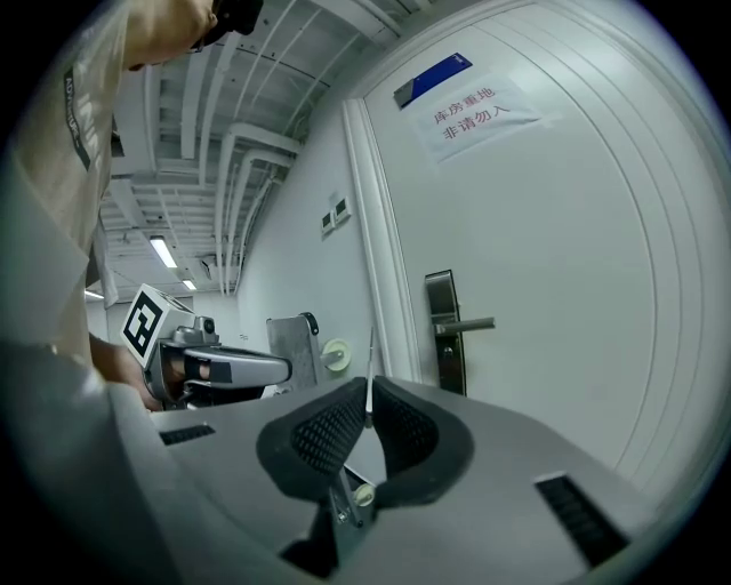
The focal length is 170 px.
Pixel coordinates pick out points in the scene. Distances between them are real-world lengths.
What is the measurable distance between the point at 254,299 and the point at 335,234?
236.1 cm

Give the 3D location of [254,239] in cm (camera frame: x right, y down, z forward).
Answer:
(-169.1, -76.7, 221.8)

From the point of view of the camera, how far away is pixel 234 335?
13.184 feet

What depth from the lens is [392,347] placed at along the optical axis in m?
0.498

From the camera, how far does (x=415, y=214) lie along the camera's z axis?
44.2 cm

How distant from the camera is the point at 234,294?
4.241 metres

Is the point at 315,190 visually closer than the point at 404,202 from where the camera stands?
No

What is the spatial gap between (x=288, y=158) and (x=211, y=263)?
321.8cm

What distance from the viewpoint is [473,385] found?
0.348 meters

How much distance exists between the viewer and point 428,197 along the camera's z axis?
408 millimetres

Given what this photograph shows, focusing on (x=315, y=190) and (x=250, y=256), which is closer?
(x=315, y=190)

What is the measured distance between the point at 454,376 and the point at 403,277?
29.7 cm

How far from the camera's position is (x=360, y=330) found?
0.623 metres

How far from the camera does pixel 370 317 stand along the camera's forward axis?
1.907ft

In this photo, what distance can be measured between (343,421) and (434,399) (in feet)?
0.160

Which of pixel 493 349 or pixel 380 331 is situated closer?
pixel 493 349

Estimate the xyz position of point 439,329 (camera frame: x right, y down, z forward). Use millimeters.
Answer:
(153, 83, 349)
